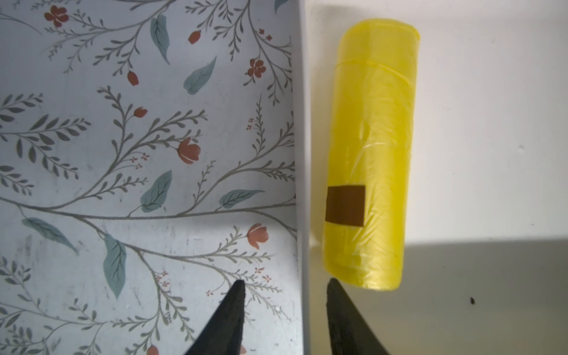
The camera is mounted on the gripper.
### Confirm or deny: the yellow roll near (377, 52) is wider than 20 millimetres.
yes

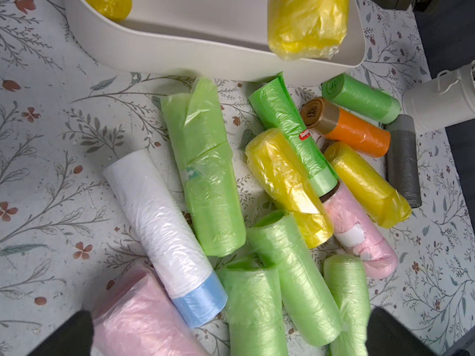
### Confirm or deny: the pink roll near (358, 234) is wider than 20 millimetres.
yes

